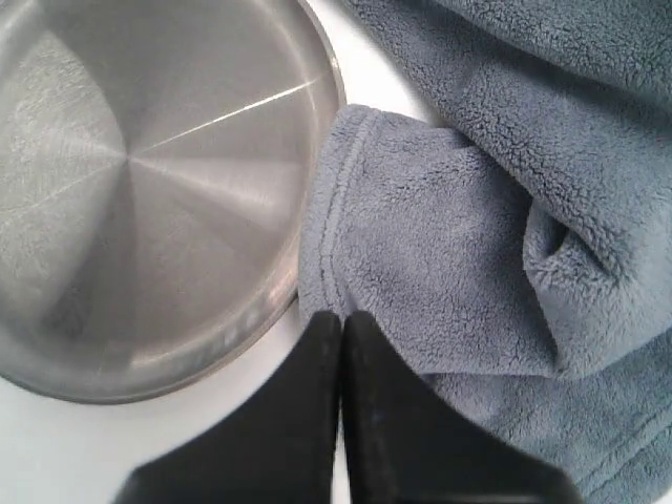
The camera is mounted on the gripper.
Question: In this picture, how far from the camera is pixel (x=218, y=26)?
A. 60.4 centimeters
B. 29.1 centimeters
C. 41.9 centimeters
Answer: B.

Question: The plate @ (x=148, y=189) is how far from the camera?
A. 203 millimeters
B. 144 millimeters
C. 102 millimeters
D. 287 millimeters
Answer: D.

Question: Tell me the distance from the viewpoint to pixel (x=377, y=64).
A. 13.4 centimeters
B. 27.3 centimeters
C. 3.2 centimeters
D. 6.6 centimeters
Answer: B.

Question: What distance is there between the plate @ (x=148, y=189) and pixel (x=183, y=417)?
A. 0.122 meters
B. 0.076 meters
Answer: A.

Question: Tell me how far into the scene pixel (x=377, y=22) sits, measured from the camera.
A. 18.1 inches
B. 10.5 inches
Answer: B.

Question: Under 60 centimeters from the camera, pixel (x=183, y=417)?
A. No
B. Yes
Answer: B.

